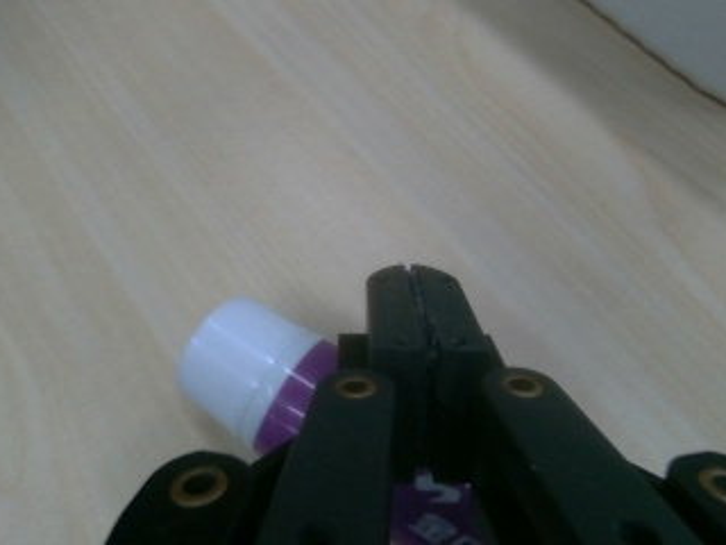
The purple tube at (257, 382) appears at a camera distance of ninety-one millimetres.
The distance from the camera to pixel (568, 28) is one hundred eighty-two millimetres.
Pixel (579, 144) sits one hundred sixty-two millimetres from the camera.
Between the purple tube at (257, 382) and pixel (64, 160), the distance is one hundred twenty millimetres.
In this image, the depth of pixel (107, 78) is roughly one hundred seventy-four millimetres.
